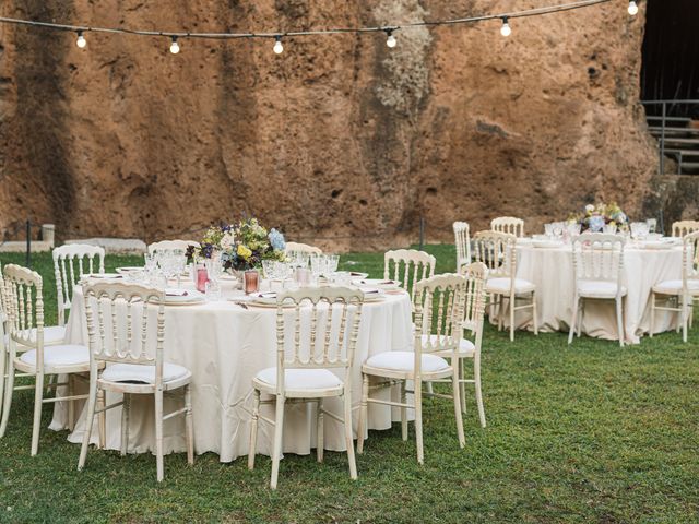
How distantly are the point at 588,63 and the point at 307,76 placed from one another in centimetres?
534

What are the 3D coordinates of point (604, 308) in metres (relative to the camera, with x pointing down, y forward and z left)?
(0.44, 8.36, -2.43)

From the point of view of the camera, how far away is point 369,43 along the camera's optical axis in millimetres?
15688

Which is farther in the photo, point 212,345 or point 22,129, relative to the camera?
point 22,129

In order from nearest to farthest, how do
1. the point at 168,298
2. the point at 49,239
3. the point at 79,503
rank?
1. the point at 79,503
2. the point at 168,298
3. the point at 49,239

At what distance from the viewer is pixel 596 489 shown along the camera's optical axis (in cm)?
429

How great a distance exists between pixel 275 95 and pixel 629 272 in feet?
28.1

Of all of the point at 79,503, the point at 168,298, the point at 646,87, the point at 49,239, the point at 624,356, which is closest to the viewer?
the point at 79,503

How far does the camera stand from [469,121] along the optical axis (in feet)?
54.6

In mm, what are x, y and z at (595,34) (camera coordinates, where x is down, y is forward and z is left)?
(-4248, 16375, -4594)

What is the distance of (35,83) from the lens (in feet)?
49.0

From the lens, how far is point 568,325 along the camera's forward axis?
8445 millimetres

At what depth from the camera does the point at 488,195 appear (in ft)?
55.6

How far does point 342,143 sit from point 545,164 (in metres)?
3.98

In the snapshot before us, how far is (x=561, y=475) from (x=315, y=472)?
4.14 feet

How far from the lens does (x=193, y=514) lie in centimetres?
393

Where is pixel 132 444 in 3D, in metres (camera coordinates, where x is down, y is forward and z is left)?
(0.99, 4.76, 1.18)

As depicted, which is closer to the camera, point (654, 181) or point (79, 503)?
point (79, 503)

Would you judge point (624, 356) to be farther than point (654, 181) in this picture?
No

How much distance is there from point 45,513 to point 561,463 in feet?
8.53

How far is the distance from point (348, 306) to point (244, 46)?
11269 millimetres

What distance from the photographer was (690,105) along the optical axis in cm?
2236

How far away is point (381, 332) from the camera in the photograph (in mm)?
5004
